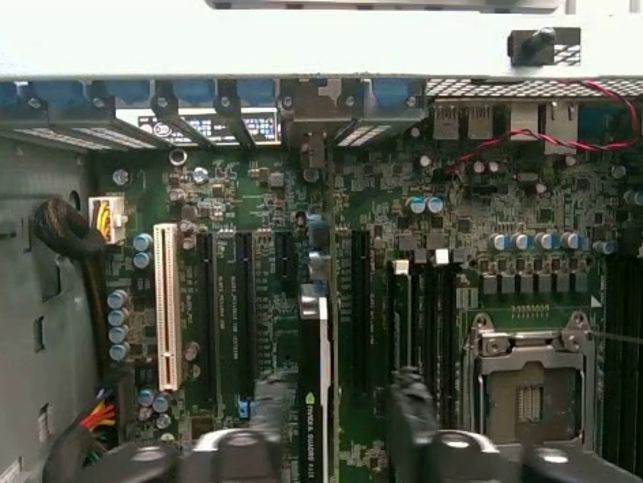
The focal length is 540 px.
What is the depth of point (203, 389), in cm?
29.0
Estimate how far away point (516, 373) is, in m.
0.297
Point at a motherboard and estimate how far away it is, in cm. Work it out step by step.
Position in the image: (443, 254)
Opposite edges: (119, 367), (611, 290)
Size in the image = sqrt((611 - 119)^2 + (367 - 290)^2) = 498 px
Physical size ≈ 27.4 cm
Distance = focal length * physical size / size in the image = 540 * 27.4 / 498 = 29.7 cm
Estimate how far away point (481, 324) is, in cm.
29.7
